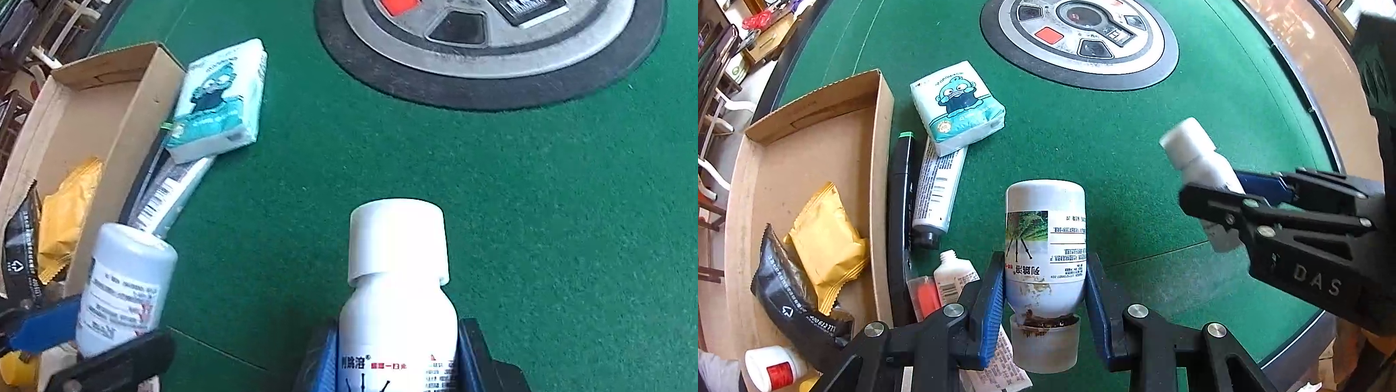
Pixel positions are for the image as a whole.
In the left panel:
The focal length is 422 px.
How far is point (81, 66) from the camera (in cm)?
28.3
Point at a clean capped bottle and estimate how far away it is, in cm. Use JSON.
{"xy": [399, 365], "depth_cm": 9.7}
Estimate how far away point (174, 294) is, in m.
0.211
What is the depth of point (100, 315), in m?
0.138
